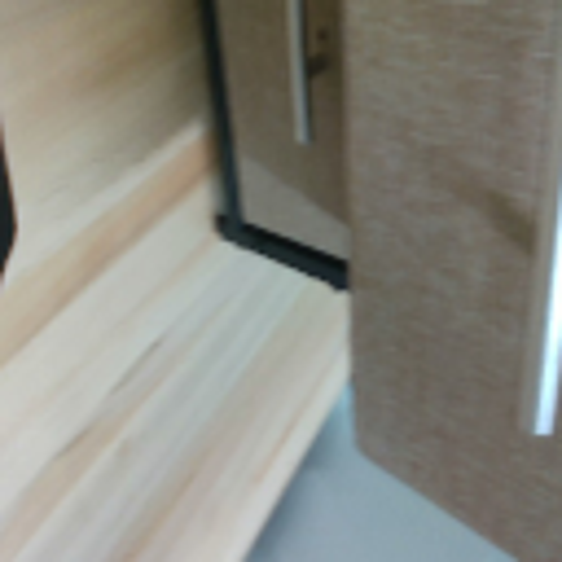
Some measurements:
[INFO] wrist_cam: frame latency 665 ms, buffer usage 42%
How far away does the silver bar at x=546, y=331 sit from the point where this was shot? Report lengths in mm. 199 millimeters
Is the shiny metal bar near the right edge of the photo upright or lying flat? The metal bar is upright.
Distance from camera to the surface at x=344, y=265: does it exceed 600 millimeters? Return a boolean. false
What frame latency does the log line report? The log line reports a frame latency of 665 ms.
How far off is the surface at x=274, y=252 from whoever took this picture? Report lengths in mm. 508 millimeters
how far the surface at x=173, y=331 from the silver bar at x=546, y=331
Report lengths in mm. 375 millimeters
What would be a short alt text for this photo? Pale wood surface beside brown panel
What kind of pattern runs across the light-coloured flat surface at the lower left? It has streaky wood grain running diagonally across it.
